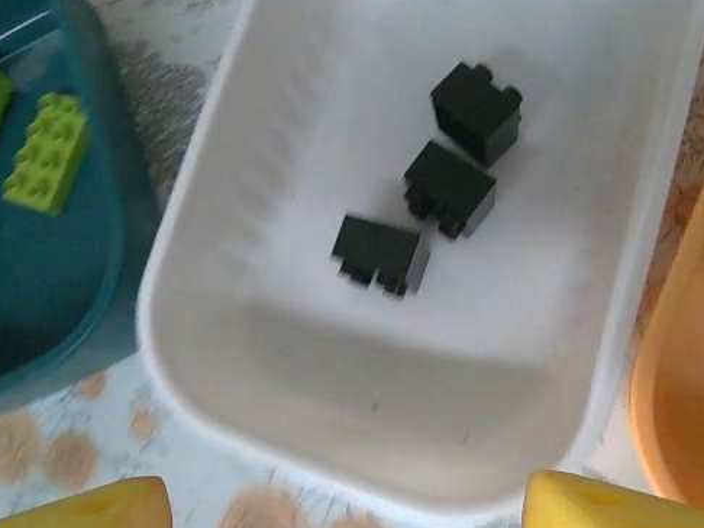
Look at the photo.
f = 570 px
Question: Suppose a half-photo thumbnail must exclude the small black plastic cube at 478,113. Which half, right or left, should it show?
Answer: left

Question: In a sideways sweep starting at the far right edge of the camera view, does the gripper line up with the small black plastic cube at 478,113 after or before its current spot?
Answer: before

